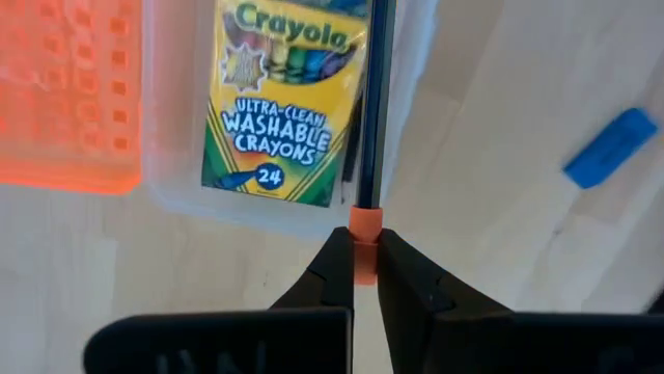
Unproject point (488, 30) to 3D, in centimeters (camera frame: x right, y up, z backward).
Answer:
(8.4, 8.8, -18.4)

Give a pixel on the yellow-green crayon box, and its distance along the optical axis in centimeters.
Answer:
[280,99], 16.1 centimeters

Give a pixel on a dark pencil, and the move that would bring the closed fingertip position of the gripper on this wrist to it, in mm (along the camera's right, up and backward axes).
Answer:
[370, 104], offset (0, 45, 10)

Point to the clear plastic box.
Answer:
(177, 187)

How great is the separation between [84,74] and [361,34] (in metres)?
0.161

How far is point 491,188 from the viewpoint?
0.214 m

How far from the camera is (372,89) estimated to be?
0.099 m

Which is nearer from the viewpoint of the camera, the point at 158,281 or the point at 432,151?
the point at 432,151

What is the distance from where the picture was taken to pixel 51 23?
181mm

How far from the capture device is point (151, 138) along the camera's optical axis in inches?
7.59

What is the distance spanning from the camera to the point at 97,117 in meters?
0.200

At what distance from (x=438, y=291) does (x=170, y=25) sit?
0.191 metres

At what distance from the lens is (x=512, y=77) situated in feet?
0.628

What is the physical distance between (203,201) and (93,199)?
0.259 ft

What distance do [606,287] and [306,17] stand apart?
26.7 cm

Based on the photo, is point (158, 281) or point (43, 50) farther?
point (158, 281)

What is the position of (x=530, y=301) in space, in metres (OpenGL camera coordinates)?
(0.141, -0.080, -0.241)

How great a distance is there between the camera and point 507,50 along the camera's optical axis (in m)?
0.187

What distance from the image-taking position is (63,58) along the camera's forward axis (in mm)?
188

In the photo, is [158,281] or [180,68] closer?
[180,68]
